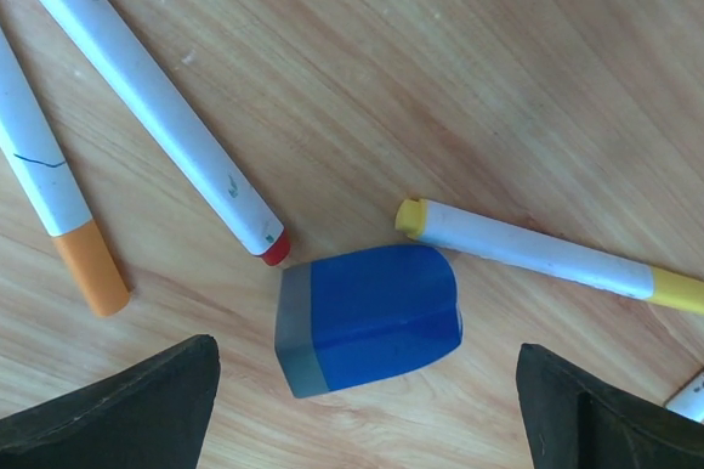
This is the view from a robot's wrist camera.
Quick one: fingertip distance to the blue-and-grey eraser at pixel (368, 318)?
~1.5 centimeters
